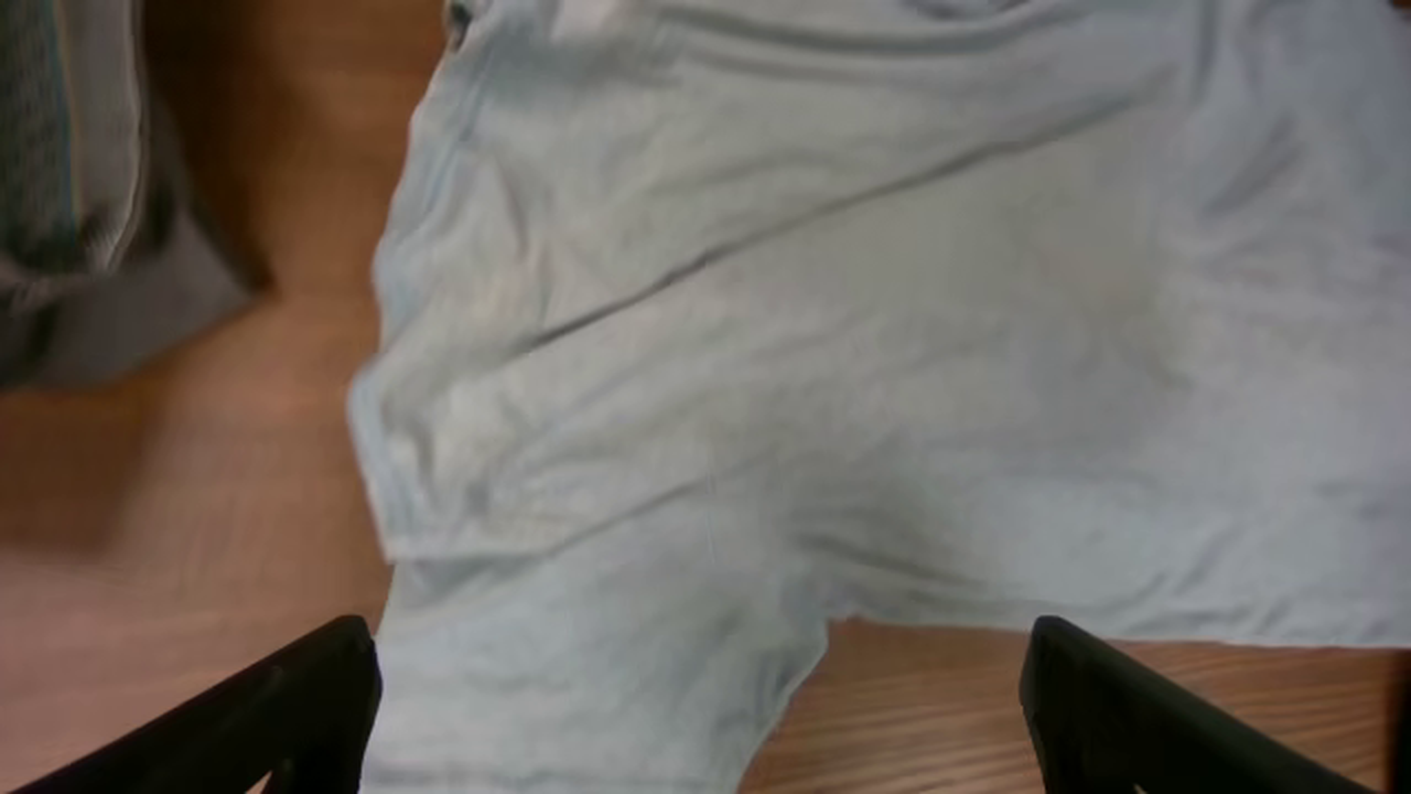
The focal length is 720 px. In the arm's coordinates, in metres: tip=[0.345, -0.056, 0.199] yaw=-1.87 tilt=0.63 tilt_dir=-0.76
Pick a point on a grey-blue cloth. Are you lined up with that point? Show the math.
Grey-blue cloth: at (894, 294)
Going straight down, the gripper lands at: (547, 526)
Error right in the picture: about 0.165 m
Error up in the picture: about 0.110 m
Picture right, in the arm's axes = (cos(yaw), sin(yaw)) = (cos(-1.87), sin(-1.87)) = (-0.295, -0.956)
Picture up, in the arm's axes = (-sin(yaw), cos(yaw)) = (0.956, -0.295)
Move = error right * picture right + error up * picture up = 0.165 * (-0.295, -0.956) + 0.110 * (0.956, -0.295) = (0.056, -0.190) m
Goal = tip + move = (0.345, -0.056) + (0.056, -0.190) = (0.401, -0.246) m
Length of the move = sqrt(0.056^2 + (-0.190)^2) = 0.198 m
Lined up (within 0.02 m)? 0.198 >= 0.02, so no
